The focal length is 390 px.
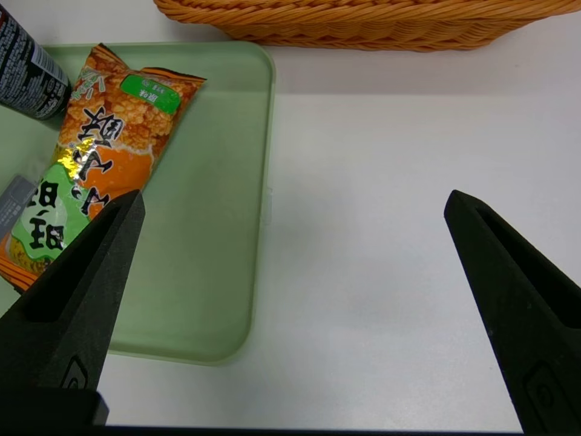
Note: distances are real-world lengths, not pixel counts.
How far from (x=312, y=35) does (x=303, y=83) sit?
0.126 feet

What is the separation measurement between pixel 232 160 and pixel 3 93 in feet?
0.581

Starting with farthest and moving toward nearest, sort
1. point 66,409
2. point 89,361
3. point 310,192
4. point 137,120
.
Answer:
point 310,192, point 137,120, point 89,361, point 66,409

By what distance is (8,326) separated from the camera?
0.067 m

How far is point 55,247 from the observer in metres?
0.270

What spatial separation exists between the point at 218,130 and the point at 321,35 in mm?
114

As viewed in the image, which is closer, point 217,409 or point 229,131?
point 217,409

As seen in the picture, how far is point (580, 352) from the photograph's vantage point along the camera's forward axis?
0.064m

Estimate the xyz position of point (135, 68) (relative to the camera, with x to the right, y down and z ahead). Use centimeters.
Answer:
(-14.4, -13.9, 35.4)

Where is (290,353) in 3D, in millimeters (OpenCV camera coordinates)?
(-1, 101, 292)

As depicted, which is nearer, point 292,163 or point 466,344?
point 466,344

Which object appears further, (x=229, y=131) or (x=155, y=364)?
(x=229, y=131)

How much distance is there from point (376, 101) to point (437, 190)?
0.089 m

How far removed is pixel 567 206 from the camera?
0.302 meters

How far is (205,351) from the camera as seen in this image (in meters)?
0.295

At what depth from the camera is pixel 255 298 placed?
0.300 metres

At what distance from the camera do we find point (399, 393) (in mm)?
281

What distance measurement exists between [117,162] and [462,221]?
0.249 metres

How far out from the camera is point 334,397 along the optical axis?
0.283 m

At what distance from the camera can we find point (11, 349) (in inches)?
2.47

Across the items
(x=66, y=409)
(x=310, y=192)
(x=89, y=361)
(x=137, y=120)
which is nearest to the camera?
(x=66, y=409)

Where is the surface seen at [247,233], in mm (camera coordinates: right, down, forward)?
(-35, 12, 313)

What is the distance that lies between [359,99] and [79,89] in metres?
0.223
